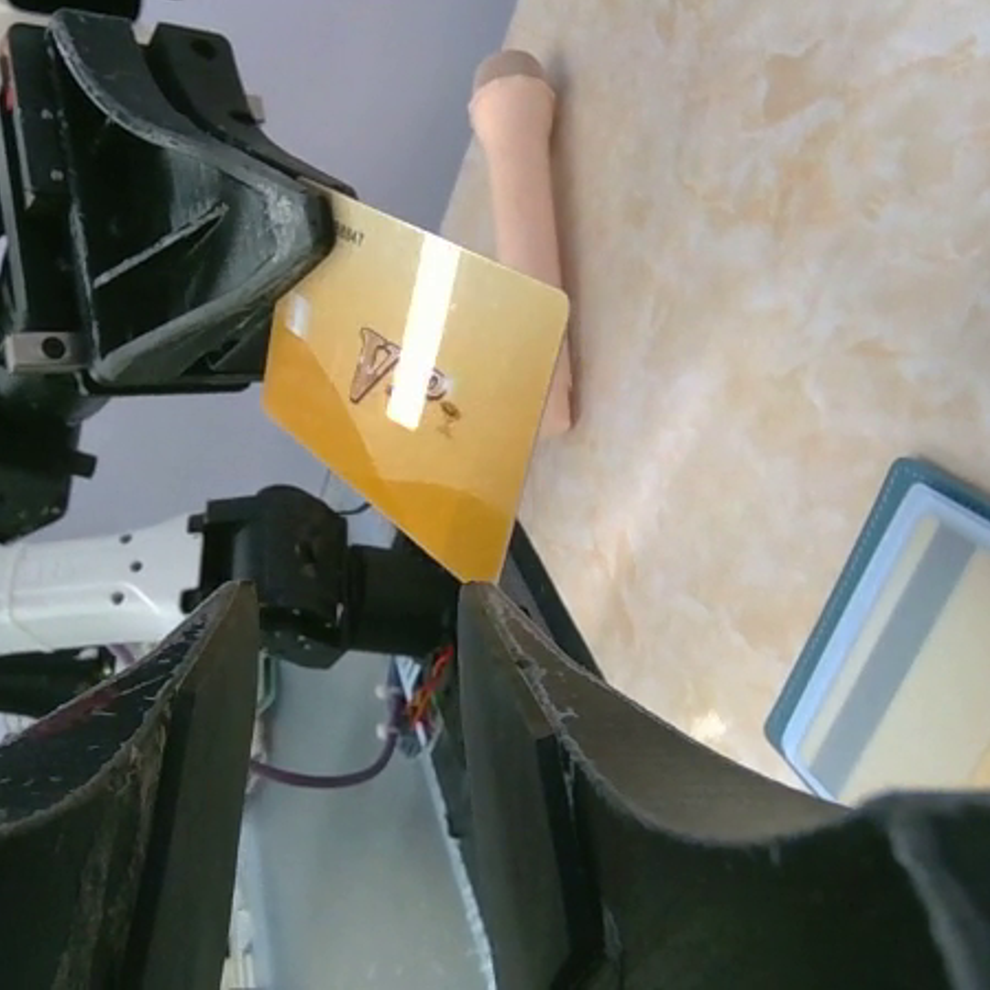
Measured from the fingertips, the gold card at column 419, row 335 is 4.9 cm away.
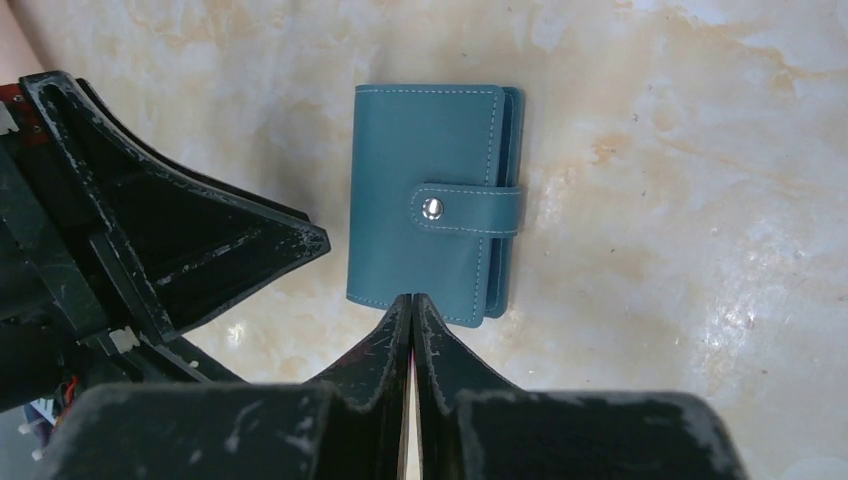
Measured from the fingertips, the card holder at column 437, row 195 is 5.7 cm away.
